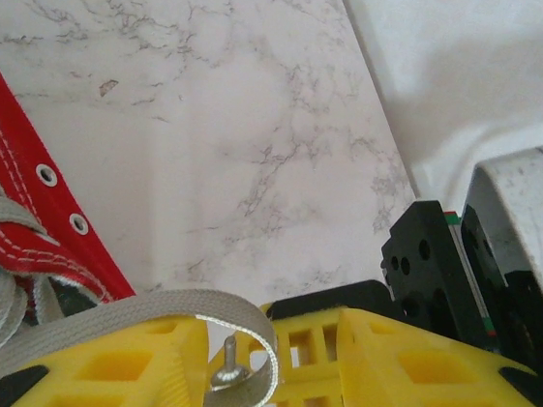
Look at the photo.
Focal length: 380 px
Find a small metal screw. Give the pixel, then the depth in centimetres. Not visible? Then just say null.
[224, 371], 11 centimeters
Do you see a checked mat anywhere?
no
